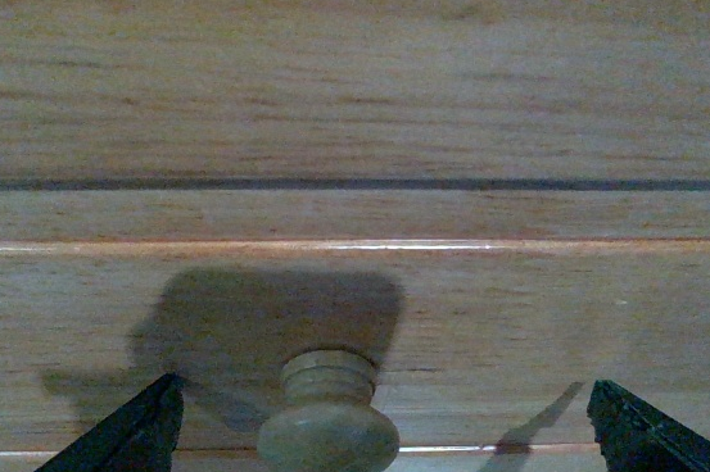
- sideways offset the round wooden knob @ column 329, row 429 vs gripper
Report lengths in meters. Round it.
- Left: 0.01 meters.
